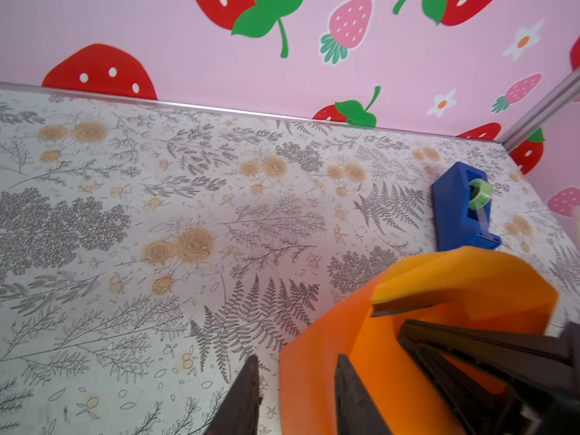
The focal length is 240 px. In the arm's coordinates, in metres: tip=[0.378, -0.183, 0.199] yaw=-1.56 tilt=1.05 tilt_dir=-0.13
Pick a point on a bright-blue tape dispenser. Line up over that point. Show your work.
Bright-blue tape dispenser: at (458, 210)
Spot straight below the gripper: (251, 385)
Offset right in the picture ≈ 0.296 m
Offset up in the picture ≈ 0.218 m
Picture right, in the arm's axes = (cos(yaw), sin(yaw)) = (cos(-1.56), sin(-1.56)) = (0.011, -1.000)
Picture up, in the arm's axes = (-sin(yaw), cos(yaw)) = (1.000, 0.011)
Move = offset right · picture right + offset up · picture up = 0.296 · (0.011, -1.000) + 0.218 · (1.000, 0.011) = (0.221, -0.294) m
Goal = tip + move = (0.378, -0.183) + (0.221, -0.294) = (0.599, -0.477) m
Distance to move = √(0.221² + (-0.294)²) = 0.368 m
Lined up already (within 0.02 m)? 0.368 ≥ 0.02, so no
